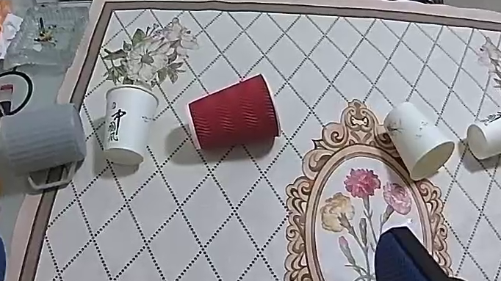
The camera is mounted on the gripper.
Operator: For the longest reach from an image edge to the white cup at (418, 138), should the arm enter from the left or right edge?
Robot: left
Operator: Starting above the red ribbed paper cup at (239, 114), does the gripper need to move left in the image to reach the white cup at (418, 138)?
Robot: no
